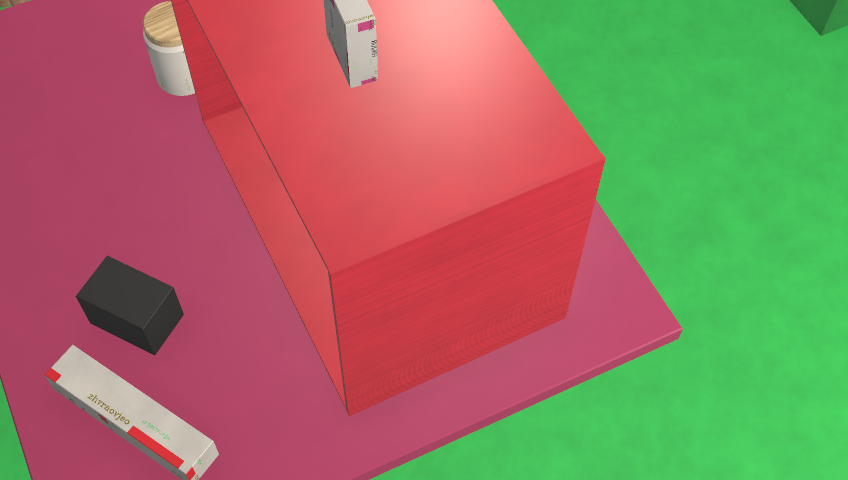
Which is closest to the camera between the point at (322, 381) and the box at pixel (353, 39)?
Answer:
The box at pixel (353, 39)
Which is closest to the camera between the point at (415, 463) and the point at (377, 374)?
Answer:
The point at (377, 374)
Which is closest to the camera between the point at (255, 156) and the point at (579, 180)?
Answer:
The point at (579, 180)
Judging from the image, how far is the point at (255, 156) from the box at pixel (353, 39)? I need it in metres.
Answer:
0.435 m
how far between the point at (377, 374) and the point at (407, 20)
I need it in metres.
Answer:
0.373 m
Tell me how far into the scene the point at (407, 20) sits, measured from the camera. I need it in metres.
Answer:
1.126 m
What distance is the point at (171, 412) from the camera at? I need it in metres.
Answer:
1.203 m
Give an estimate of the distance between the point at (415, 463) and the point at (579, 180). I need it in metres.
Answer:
0.939 m
